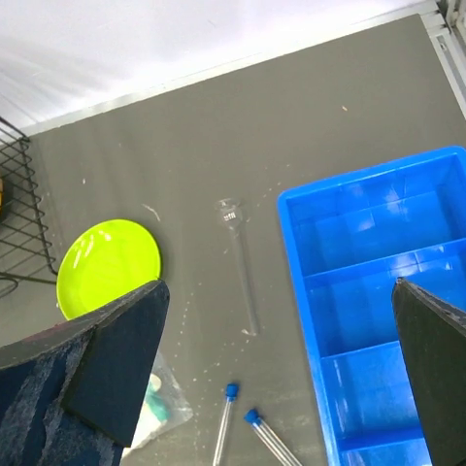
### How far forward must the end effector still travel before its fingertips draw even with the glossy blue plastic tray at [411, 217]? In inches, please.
8.9 in

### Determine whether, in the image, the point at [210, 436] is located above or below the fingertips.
below

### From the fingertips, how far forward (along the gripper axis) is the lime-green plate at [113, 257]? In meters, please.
0.228 m

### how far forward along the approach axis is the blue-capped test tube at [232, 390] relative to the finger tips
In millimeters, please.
62 mm

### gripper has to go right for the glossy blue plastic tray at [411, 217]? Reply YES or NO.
YES

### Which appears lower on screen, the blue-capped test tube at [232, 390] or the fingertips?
the blue-capped test tube at [232, 390]

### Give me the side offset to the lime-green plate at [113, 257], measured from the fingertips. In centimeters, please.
23.4 cm to the left

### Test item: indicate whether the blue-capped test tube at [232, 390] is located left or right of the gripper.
left

